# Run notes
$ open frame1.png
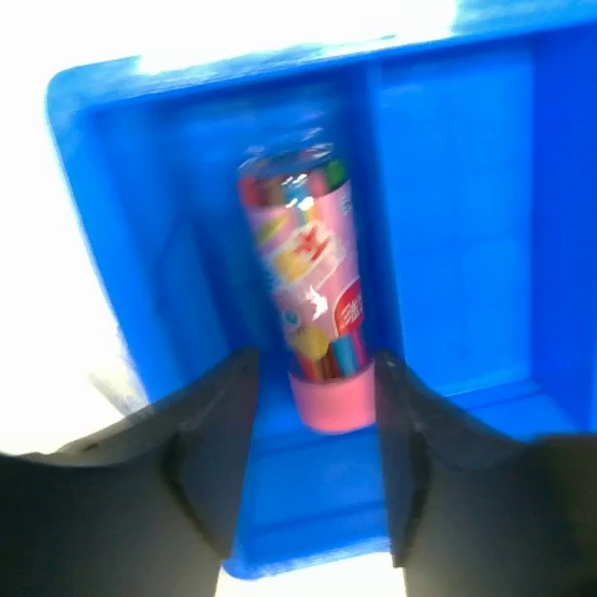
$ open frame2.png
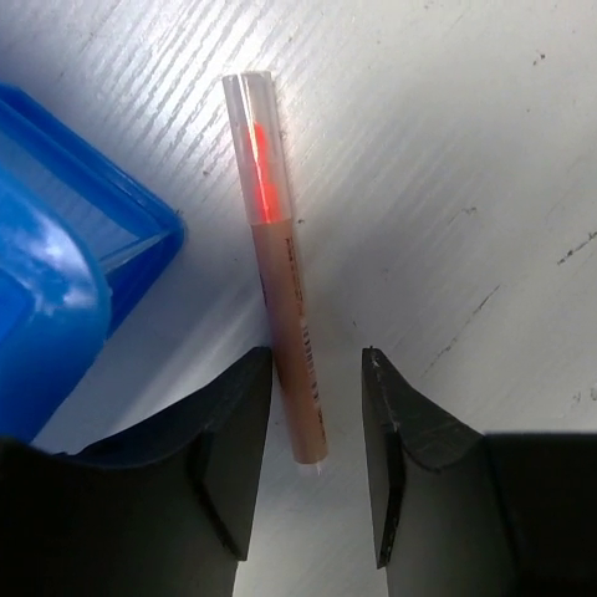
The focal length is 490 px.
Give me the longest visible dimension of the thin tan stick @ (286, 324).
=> 118 millimetres.
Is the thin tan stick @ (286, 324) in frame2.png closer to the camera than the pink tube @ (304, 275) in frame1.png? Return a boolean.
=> True
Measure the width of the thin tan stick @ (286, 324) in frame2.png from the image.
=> 12 millimetres.
